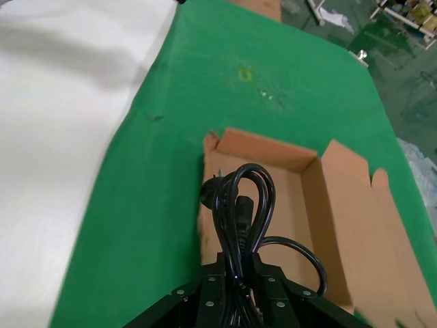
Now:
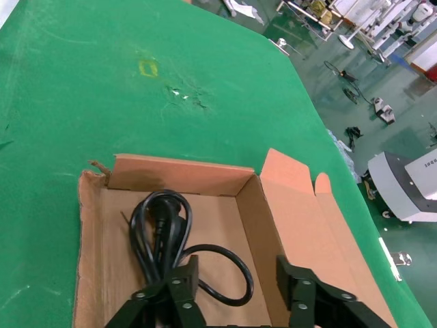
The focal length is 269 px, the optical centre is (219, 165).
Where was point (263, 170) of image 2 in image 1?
[324, 154]
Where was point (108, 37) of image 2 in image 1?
[220, 52]
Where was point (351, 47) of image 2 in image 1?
out of view
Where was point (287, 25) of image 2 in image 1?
[381, 33]
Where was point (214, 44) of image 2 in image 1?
[297, 56]
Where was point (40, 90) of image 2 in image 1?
[179, 87]
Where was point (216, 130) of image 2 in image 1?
[291, 124]
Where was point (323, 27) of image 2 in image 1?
[425, 34]
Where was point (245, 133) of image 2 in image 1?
[315, 129]
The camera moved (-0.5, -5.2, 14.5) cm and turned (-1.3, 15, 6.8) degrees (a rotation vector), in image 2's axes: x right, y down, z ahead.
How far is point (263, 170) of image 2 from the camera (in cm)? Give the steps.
Match in image 1: (324, 154)
Lens distortion: small
With the camera's turn undone = (324, 154) rotated by (1.3, -15, -6.8) degrees = (247, 141)
Shift in y = 141 − 170 = -29 px
Pixels from centre = 141 − 165 = -24 px
Depth = (focal length × move down − pixels from centre × move ahead) ÷ shift = (269 × (-5.2) − (-24) × 14.5) ÷ (-29) = (-1398.8 − (-348)) ÷ (-29) = -1050.8 ÷ (-29) = 36.2 cm
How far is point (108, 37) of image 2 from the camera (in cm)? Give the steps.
Match in image 1: (220, 52)
Lens distortion: small
With the camera's turn undone = (220, 52) rotated by (1.3, -15, -6.8) degrees = (133, 45)
Shift in x = 133 − 108 = 25 px
Pixels from centre = 133 − 219 = -86 px
Depth = (focal length × move right − pixels from centre × move ahead) ÷ shift = (269 × (-0.5) − (-86) × 14.5) ÷ 25 = (-134.5 − (-1247)) ÷ 25 = 1112.5 ÷ 25 = 44.5 cm
